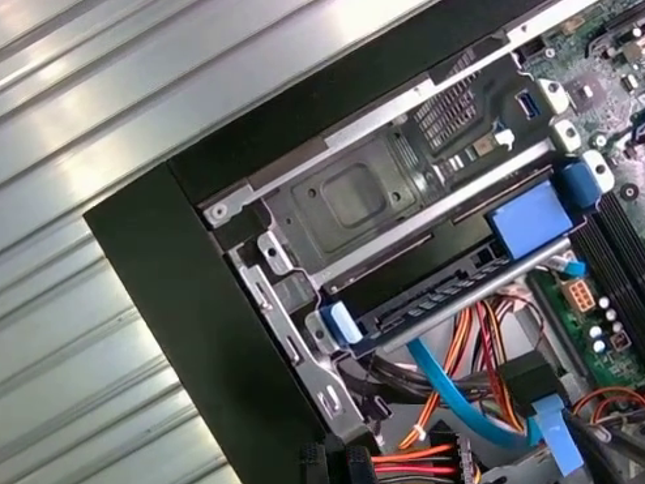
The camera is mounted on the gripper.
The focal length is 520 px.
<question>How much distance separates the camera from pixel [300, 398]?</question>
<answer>18.3 cm</answer>
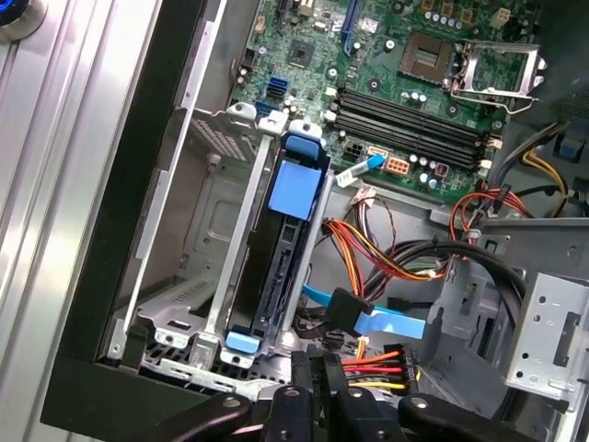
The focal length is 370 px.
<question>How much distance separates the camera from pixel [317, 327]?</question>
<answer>28.5 cm</answer>
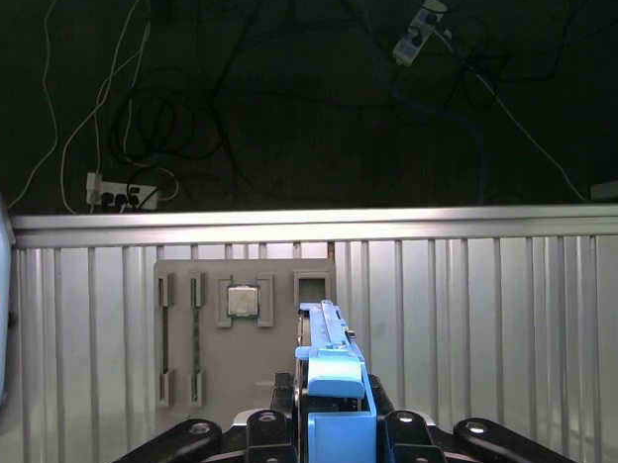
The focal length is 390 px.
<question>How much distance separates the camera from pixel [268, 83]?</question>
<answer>127.6 cm</answer>
